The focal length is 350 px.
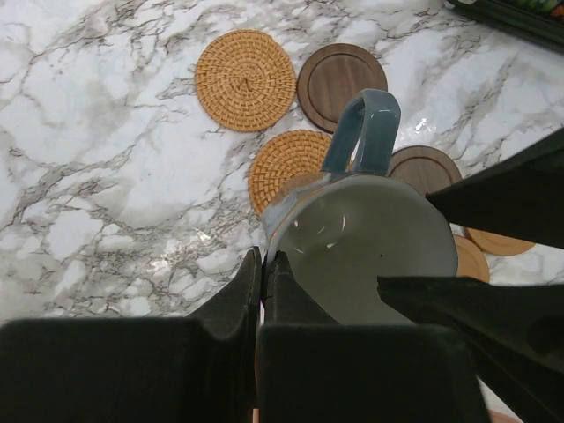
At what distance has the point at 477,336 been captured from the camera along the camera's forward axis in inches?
3.83

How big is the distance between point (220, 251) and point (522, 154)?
0.907 ft

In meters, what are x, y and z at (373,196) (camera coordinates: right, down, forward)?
(0.038, -0.008, 0.148)

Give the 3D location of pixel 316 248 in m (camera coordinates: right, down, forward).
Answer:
(0.017, 0.017, 0.181)

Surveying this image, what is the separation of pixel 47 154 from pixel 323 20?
0.997ft

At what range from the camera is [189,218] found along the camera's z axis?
341 mm

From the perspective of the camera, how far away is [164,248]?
340mm

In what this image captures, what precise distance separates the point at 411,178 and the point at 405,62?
0.388 ft

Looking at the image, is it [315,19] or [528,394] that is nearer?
[528,394]

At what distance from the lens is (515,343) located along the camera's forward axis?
0.233 ft

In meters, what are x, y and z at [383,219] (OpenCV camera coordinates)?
(0.047, 0.002, 0.162)

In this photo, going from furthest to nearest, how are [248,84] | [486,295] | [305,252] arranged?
1. [248,84]
2. [305,252]
3. [486,295]

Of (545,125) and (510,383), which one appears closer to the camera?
(510,383)

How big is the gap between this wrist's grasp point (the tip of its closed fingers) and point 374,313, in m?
0.059

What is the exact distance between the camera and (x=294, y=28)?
1.121 ft

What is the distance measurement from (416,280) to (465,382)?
3.59 inches

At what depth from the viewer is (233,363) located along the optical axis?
5.0 centimetres

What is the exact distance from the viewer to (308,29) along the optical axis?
1.123ft

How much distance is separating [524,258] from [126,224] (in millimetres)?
406

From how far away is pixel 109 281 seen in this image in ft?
1.112

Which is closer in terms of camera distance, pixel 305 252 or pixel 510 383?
pixel 510 383

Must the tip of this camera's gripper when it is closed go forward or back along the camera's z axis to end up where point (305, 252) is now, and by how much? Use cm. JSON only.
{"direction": "forward", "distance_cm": 3.1}

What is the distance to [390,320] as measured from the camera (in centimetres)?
16.0

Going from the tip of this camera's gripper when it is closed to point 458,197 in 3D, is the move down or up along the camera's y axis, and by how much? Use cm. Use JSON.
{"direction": "up", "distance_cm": 2.6}

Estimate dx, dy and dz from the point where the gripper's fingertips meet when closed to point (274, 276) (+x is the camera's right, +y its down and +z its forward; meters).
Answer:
(0.003, 0.001, -0.037)

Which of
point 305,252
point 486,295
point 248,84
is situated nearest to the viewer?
point 486,295

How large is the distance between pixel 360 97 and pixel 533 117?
30.4 cm
